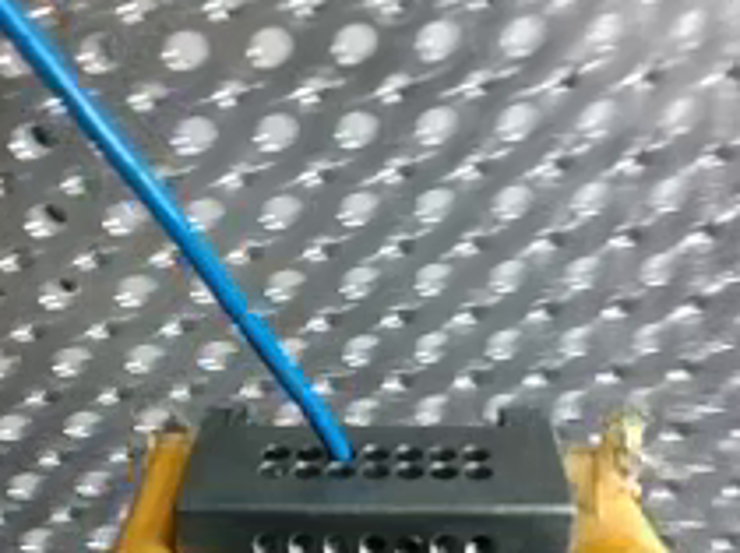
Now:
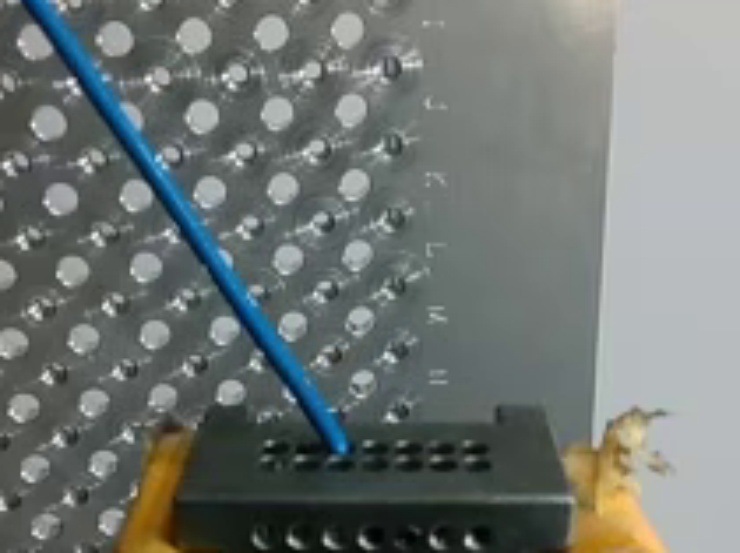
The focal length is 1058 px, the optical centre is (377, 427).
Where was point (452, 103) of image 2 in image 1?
out of view
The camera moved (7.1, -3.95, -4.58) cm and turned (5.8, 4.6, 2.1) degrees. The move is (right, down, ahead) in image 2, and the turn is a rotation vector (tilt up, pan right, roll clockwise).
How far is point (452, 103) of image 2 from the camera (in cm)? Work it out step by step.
In image 1: out of view, so can't triangulate
Estimated depth ~ 29.6 cm
